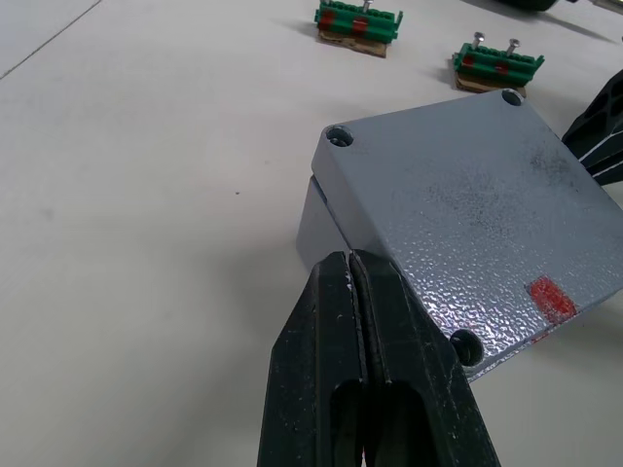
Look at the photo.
Of point (519,172) and point (443,339), the one nearer the lens is point (443,339).
The estimated depth of point (515,322) from the camera is 3 inches.
In this image, the depth of point (117,308) is roughly 5 inches.
From the viewpoint of this photo, point (367,335) is 3 inches away.
The distance between the lens and point (8,99) is 6 inches.
From the viewpoint of this photo, point (196,162) is 6 inches away.
Between point (367,335) and point (519,172), the distance is 3 inches.
Going straight from point (443,339) to point (8,99) covers 8 inches.
